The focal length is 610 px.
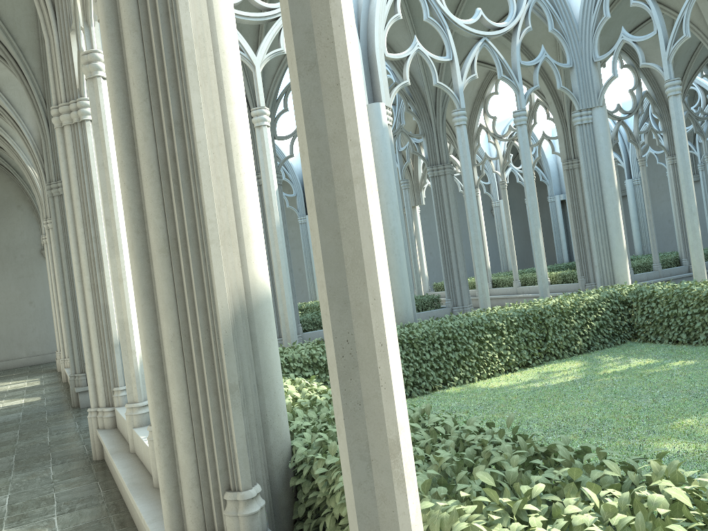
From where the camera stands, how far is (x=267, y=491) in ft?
9.82

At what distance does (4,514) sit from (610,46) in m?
17.4

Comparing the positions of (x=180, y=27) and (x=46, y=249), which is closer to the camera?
(x=180, y=27)

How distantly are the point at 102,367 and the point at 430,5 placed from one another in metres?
7.09

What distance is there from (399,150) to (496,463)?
1445 cm

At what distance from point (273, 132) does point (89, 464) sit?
27.3ft

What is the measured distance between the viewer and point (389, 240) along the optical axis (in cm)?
865

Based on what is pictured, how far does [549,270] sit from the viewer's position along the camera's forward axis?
26.5 metres

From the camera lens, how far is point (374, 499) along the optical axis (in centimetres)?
154

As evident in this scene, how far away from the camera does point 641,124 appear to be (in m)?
24.8

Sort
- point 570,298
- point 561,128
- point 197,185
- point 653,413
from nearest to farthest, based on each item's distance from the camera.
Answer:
point 197,185, point 653,413, point 570,298, point 561,128

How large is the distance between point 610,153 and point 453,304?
217 inches

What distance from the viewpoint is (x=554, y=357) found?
8839 millimetres

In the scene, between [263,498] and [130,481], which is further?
[130,481]

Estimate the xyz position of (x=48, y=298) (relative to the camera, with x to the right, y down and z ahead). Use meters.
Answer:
(-11.10, 1.19, 22.30)

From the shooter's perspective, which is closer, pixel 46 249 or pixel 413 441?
pixel 413 441

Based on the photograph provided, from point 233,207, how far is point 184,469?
1264 mm

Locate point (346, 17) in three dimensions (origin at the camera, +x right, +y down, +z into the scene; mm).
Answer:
(-19, -651, 1611)

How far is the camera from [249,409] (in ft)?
9.45

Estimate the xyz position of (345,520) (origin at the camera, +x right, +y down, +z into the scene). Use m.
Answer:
(-0.04, 1.08, 2.60)

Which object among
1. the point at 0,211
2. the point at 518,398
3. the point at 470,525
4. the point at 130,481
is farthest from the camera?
the point at 0,211

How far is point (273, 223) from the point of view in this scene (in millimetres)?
8130

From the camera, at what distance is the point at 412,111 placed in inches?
590
